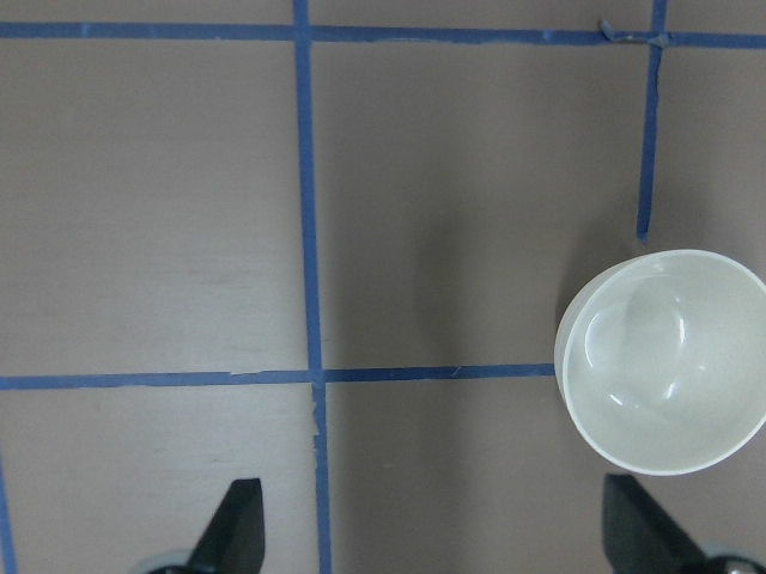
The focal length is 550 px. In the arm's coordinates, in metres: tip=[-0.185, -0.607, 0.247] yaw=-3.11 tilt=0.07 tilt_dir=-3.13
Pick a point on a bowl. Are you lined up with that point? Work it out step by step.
Bowl: pixel (661, 340)
Going straight down, the gripper lands at: (381, 329)
Gap right in the picture ~ 0.212 m
Gap up in the picture ~ -0.016 m
Picture right, in the arm's axes = (cos(yaw), sin(yaw)) = (cos(-3.11), sin(-3.11)) = (-1.000, -0.032)
Picture up, in the arm's axes = (-sin(yaw), cos(yaw)) = (0.032, -1.000)
Move = gap right * picture right + gap up * picture up = 0.212 * (-1.000, -0.032) + (-0.016) * (0.032, -1.000) = (-0.213, 0.009) m
New position = tip + move = (-0.185, -0.607) + (-0.213, 0.009) = (-0.398, -0.598) m
Distance to move = sqrt((-0.213)**2 + 0.009**2) = 0.213 m
Lined up (within 0.02 m)? 0.213 >= 0.02, so no
